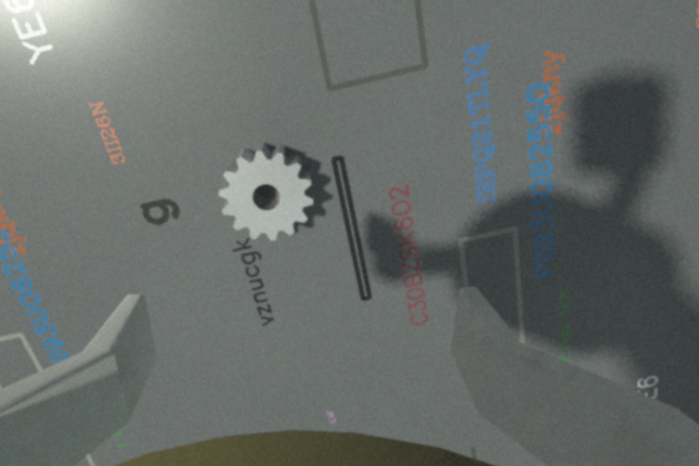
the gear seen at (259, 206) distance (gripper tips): 0.116 metres.
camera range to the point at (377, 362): 0.277 metres.
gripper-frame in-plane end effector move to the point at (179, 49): 0.053 metres left, then 0.053 metres up.
